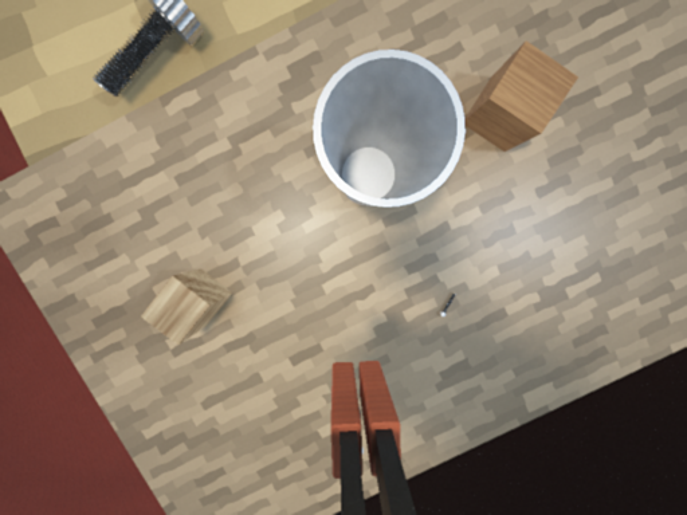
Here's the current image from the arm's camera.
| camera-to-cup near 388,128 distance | 17.7 centimetres |
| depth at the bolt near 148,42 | 18.7 centimetres |
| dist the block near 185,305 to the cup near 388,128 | 17.5 centimetres |
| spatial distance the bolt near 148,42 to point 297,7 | 10.6 centimetres |
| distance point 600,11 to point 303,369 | 35.5 centimetres |
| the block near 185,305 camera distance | 18.5 centimetres |
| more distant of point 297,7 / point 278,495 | point 278,495 |
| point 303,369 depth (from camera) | 23.0 centimetres |
